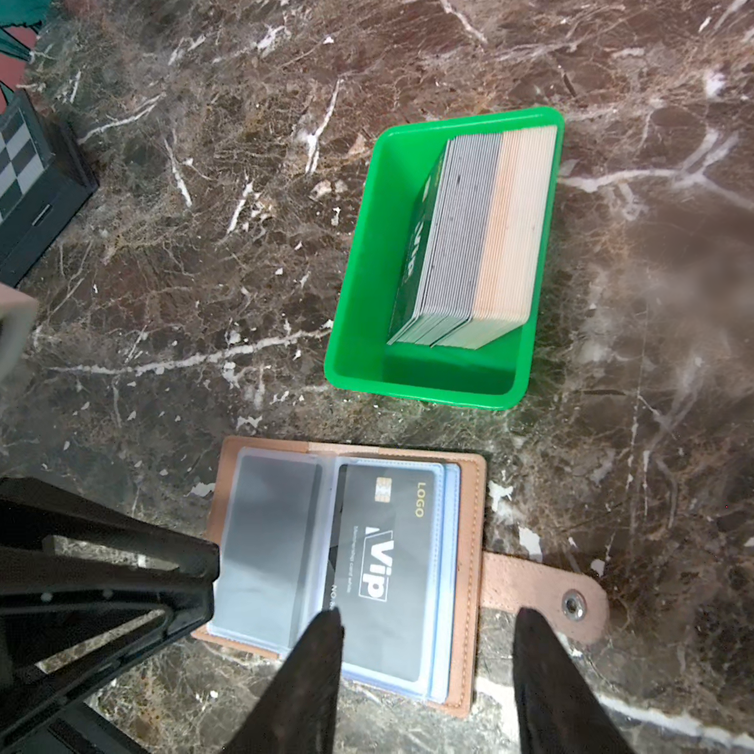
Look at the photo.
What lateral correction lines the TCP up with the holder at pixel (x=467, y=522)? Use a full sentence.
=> The TCP must translate sideways to align with the holder at pixel (x=467, y=522), by 2.2 cm right.
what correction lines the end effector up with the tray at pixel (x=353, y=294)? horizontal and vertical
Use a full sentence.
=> Pointing the fingers straight at the tray at pixel (x=353, y=294) calls for a shift of 3.2 cm left and 3.4 cm up.
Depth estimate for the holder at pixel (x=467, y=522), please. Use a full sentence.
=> The range from the camera to the holder at pixel (x=467, y=522) is 19.3 cm.
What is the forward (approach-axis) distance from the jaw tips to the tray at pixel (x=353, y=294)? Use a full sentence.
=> Only counting the approach direction, the tray at pixel (x=353, y=294) is forward of the fingertip plane by 14.4 cm.
